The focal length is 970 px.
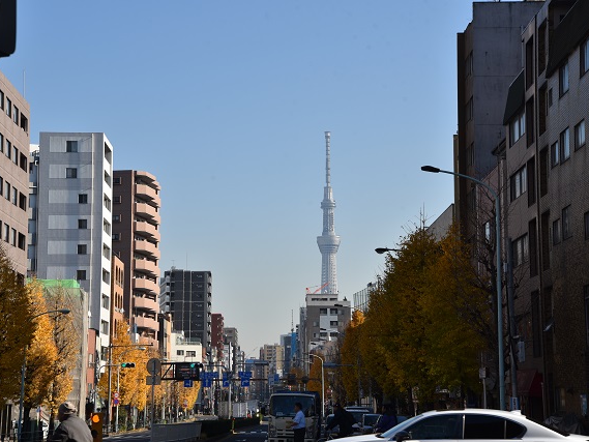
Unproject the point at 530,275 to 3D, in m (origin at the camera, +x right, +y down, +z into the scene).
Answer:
(12.37, 2.88, 50.76)

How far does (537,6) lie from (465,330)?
95.0 feet

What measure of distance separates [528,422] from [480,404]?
145 feet

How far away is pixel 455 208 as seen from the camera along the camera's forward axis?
2849 inches

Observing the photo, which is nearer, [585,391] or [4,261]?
[585,391]

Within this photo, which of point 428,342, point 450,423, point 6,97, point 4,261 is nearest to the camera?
point 450,423

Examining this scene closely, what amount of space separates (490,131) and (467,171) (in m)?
4.34

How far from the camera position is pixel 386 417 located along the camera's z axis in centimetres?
2795

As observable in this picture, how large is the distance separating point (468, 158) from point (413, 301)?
704 inches

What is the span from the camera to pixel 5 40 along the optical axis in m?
3.75

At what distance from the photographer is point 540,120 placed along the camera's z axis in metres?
48.6

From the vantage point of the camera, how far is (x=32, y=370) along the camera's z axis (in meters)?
67.3

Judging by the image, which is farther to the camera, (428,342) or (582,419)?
(428,342)

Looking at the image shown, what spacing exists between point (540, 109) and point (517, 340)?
1372 centimetres

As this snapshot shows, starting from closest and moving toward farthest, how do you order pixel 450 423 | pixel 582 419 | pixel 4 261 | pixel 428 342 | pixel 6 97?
pixel 450 423, pixel 582 419, pixel 428 342, pixel 4 261, pixel 6 97

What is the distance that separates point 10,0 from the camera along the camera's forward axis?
3.78m

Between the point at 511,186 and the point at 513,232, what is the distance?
3.18m

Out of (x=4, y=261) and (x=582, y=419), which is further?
(x=4, y=261)

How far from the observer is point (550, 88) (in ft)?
154

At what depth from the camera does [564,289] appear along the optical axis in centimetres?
4351

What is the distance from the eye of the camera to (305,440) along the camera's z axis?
45529 millimetres

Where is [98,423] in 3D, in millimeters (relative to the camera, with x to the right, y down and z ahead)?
(-4453, 4618, 22110)

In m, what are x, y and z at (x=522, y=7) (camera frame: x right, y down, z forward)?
(15.61, -14.62, 66.39)
